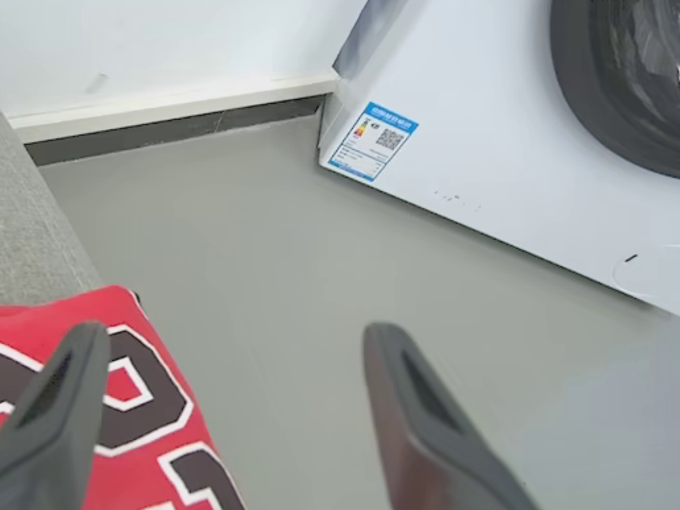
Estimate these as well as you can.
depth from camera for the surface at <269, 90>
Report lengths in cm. 80
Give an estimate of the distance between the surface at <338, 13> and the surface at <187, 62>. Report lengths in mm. 199
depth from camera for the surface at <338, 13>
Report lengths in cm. 79
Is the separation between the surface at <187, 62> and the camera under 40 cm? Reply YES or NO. NO
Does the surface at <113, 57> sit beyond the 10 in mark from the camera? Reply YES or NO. YES
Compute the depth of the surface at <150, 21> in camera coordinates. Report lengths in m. 0.63
